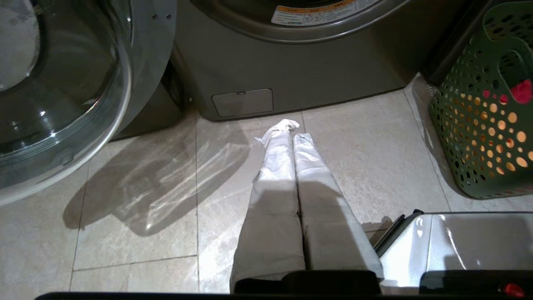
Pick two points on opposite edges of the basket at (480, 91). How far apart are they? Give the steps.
Physical size ≈ 38.7 cm
Opposite edges: (480, 29), (480, 198)
Apparent size = 198 - 29 = 169 px
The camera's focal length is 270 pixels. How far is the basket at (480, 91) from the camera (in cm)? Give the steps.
Depth = focal length × physical size / apparent size = 270 × 38.7 / 169 = 61.8 cm
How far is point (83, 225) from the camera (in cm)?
74.6
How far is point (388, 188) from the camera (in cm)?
71.9
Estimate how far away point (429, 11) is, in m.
0.571
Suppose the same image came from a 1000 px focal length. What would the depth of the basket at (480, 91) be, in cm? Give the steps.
Depth = focal length × physical size / apparent size = 1000 × 38.7 / 169 = 229.0 cm
